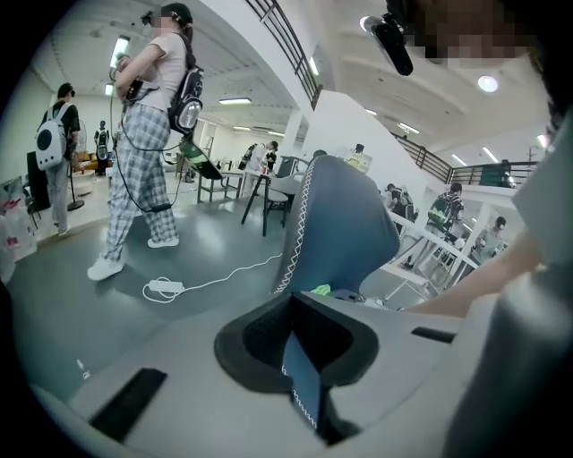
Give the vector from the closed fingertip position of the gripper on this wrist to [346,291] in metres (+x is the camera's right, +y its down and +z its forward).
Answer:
(0.125, 0.094, 0.168)

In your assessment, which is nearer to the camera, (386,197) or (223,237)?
(223,237)

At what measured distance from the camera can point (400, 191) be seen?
322.7 cm

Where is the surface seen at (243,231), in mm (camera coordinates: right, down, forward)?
(-502, 50, 1478)

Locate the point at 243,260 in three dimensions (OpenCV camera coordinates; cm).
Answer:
(-37.2, 27.8, 105.8)

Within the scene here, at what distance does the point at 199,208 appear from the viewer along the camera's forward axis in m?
1.61

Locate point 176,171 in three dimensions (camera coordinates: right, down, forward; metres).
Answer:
(-3.473, -1.729, 3.333)

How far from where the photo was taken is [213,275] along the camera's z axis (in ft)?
2.69

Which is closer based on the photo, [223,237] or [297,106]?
[223,237]

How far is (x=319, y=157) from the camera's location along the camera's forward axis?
0.24 metres

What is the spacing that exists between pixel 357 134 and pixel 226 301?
4.50 m

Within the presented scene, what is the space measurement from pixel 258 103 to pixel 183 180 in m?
3.18

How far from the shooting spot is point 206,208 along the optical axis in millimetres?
1676

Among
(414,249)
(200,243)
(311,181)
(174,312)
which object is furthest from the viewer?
(200,243)

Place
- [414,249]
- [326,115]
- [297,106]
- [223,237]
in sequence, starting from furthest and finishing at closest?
1. [326,115]
2. [297,106]
3. [223,237]
4. [414,249]

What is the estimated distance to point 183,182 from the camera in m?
3.10

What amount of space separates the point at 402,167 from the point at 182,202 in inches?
213.75

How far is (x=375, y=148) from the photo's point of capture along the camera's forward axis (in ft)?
10.07

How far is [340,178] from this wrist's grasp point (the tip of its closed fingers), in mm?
235

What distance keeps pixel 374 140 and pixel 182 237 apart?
461.1cm

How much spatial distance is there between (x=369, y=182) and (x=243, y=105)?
5157mm

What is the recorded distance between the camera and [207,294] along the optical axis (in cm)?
67.4

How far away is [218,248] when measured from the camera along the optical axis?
1089mm

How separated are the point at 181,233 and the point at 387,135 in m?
4.92

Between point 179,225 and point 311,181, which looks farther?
point 179,225

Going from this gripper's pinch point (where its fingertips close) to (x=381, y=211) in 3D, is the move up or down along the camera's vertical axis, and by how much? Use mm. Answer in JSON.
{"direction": "up", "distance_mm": 101}

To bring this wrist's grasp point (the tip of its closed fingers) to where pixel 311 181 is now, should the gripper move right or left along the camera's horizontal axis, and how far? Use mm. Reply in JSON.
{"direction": "right", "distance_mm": 29}
